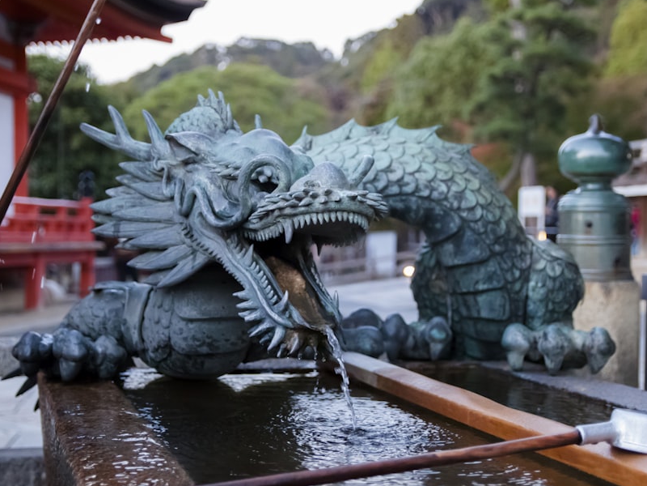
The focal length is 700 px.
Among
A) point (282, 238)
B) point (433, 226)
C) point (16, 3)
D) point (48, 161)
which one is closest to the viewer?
point (282, 238)

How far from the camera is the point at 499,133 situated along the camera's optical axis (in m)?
21.2

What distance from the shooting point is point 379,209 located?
2163 mm

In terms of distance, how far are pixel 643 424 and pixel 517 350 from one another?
1.50 m

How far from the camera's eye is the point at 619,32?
26.7m

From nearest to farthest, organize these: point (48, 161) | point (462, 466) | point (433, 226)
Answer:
point (462, 466) < point (433, 226) < point (48, 161)

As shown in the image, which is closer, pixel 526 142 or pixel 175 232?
pixel 175 232

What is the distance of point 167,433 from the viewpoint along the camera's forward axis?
2.11 meters

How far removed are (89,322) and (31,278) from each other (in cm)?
959

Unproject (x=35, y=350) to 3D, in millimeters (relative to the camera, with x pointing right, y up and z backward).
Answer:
(-1059, -395, -2577)

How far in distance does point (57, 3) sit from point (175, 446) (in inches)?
368

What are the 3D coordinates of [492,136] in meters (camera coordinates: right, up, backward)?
(5.22, 3.27, -21.58)

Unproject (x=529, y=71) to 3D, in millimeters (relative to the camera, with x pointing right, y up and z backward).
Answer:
(6246, 5191, -21279)

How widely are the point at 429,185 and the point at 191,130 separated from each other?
1118 mm

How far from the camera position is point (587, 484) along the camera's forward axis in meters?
1.65

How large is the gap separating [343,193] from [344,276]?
602 inches

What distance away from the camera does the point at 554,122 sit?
21449mm

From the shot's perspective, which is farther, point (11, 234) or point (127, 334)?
point (11, 234)

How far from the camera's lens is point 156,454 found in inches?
68.3

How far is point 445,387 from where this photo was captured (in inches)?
92.9

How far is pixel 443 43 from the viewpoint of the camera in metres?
24.1

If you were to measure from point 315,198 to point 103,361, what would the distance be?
3.71ft

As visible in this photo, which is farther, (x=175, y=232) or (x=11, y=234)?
(x=11, y=234)
